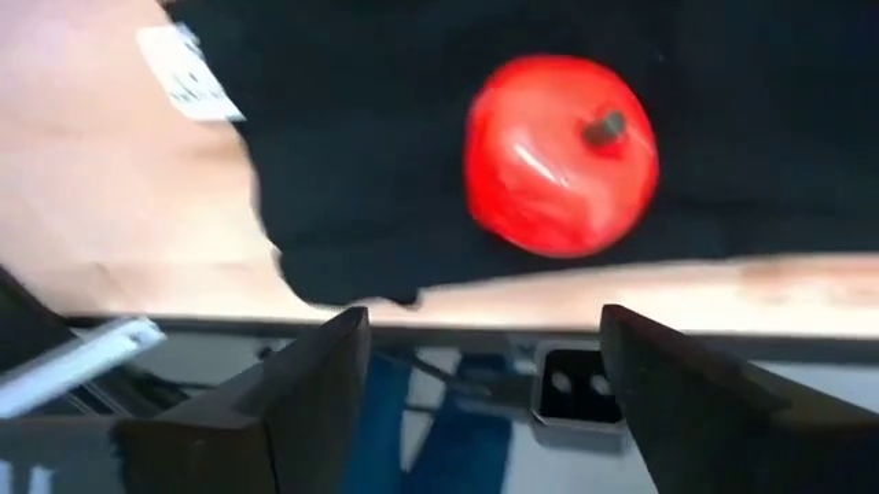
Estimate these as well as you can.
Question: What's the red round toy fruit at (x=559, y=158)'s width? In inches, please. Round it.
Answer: 2 inches or so.

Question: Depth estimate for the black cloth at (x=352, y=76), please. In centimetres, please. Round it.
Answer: The depth is 16 centimetres.

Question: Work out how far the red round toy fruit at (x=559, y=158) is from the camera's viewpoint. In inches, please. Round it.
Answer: The depth is 5 inches.

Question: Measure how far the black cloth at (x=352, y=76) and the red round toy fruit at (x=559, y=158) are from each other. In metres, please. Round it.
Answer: Around 0.09 metres.

